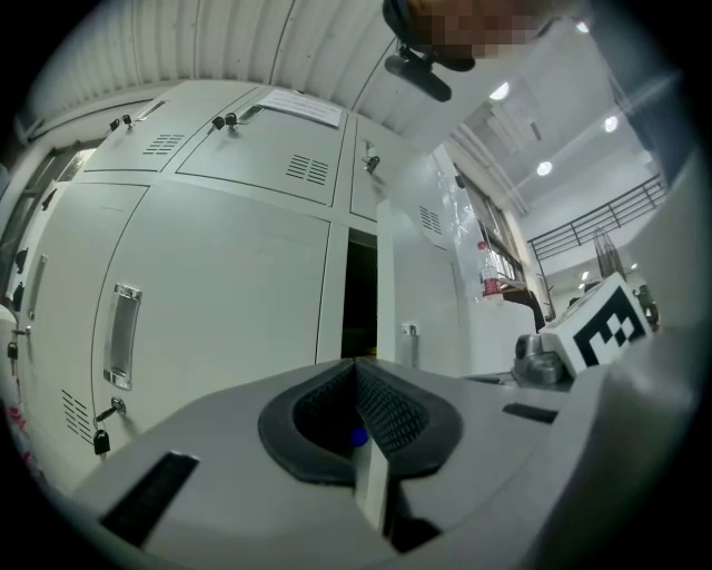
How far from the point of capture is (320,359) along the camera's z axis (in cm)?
18.0

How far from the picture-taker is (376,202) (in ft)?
0.98

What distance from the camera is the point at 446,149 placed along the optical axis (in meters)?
2.90

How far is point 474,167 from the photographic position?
10.388 ft

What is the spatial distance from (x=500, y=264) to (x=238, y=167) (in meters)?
3.81

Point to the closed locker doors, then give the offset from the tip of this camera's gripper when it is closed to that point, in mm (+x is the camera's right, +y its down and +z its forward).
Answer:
(223, 290), offset (-150, -42, 45)

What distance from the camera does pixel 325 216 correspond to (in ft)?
0.79

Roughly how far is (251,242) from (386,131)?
562mm

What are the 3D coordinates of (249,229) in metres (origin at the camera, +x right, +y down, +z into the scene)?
(-0.131, -0.062, 0.186)

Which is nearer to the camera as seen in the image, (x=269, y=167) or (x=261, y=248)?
(x=261, y=248)

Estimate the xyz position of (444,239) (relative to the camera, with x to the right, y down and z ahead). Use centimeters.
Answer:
(21.7, -9.5, 36.8)

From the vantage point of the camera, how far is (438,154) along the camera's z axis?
6.427ft

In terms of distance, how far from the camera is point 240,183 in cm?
19.6

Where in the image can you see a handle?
[120,335]

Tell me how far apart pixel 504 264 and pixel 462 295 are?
3728 mm

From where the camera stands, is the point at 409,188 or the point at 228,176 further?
the point at 409,188

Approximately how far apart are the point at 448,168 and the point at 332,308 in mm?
2689

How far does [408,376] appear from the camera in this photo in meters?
0.08

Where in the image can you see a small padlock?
(99, 441)

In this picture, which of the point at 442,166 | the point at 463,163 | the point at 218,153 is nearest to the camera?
the point at 218,153
